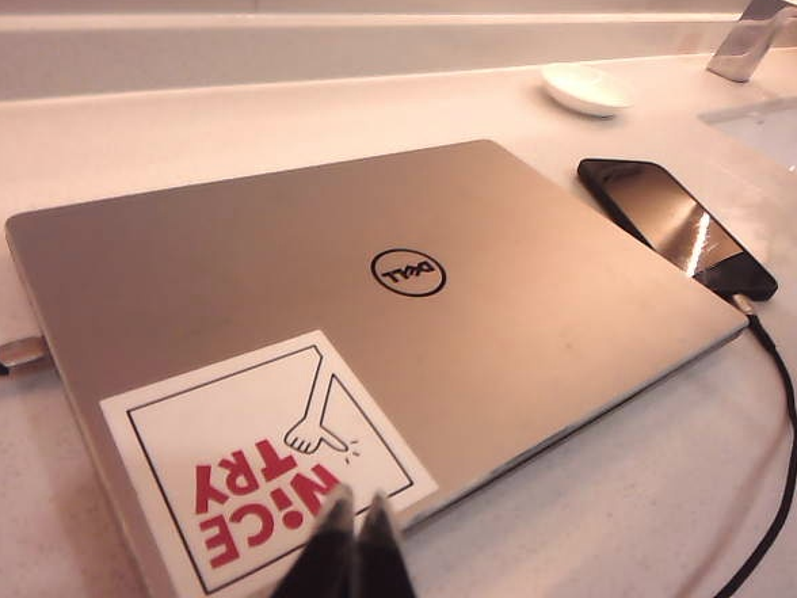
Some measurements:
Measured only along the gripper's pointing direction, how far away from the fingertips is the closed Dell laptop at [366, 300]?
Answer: about 18.9 cm
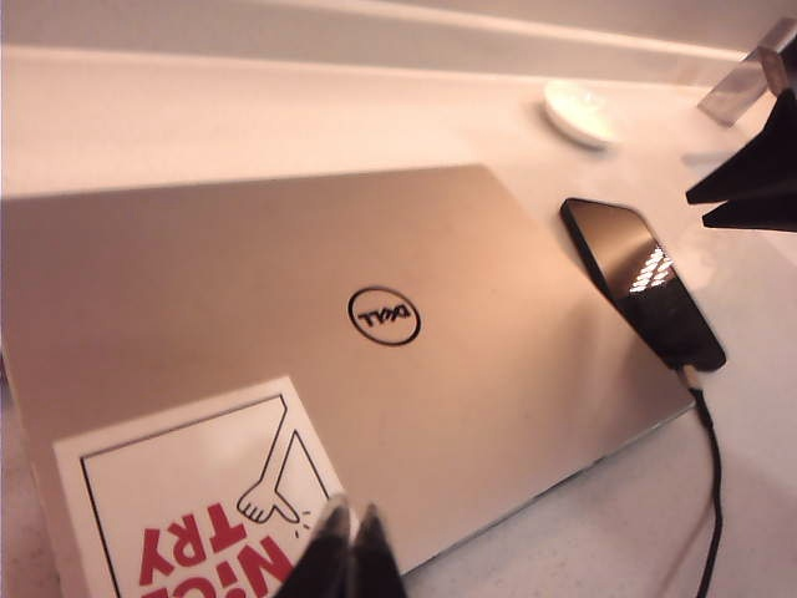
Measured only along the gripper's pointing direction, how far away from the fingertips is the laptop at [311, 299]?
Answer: about 18.5 cm
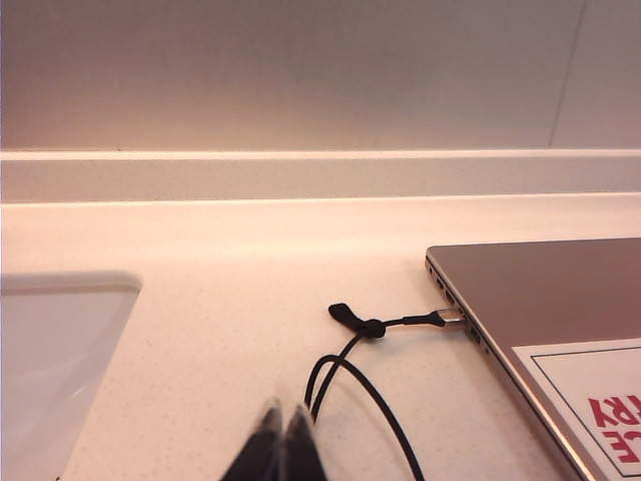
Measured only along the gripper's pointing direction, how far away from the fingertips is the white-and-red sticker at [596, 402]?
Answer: about 9.7 cm
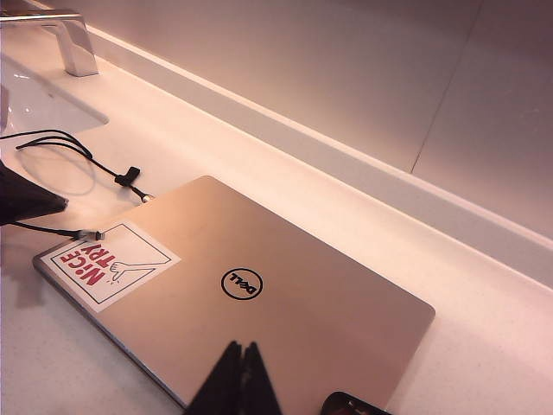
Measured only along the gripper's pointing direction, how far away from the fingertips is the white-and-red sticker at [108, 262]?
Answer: about 22.5 cm
